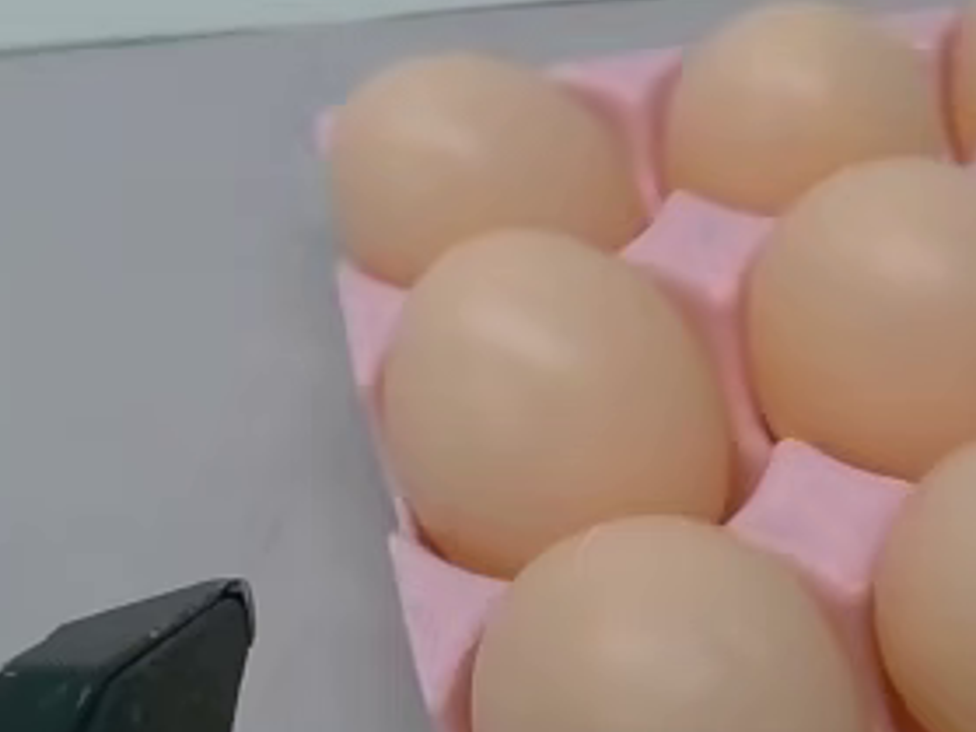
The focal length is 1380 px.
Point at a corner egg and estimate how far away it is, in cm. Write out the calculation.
Pixel: (550, 397)
Edges: (384, 436), (701, 350)
Apparent size = sqrt((701 - 384)^2 + (436 - 350)^2) = 328 px
True size: about 3.7 cm
Depth = focal length * true size / apparent size = 1380 * 3.7 / 328 = 15.6 cm
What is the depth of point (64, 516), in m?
0.184
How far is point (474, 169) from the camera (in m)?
0.171
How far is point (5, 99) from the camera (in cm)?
23.6
